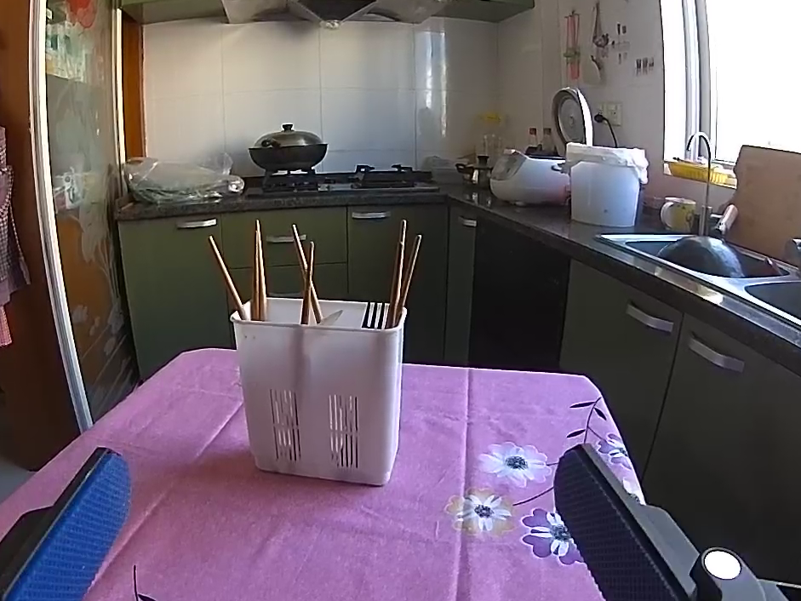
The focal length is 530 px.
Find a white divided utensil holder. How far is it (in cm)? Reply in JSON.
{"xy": [319, 389], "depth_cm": 43.7}
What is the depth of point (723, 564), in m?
0.062
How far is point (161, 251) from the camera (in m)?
1.893
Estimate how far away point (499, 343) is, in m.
1.602
